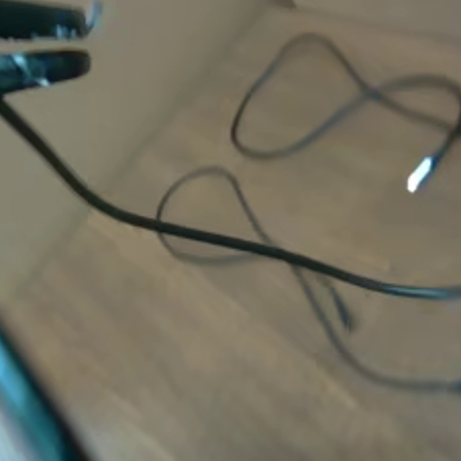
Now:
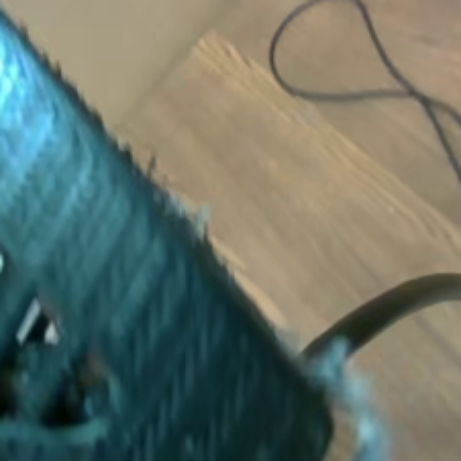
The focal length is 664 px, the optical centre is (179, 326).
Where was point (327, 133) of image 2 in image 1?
[211, 293]
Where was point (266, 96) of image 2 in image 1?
[155, 261]
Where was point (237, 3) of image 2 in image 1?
[125, 177]
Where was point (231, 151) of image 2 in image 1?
[127, 312]
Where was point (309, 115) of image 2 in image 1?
[194, 277]
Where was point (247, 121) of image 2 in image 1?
[140, 283]
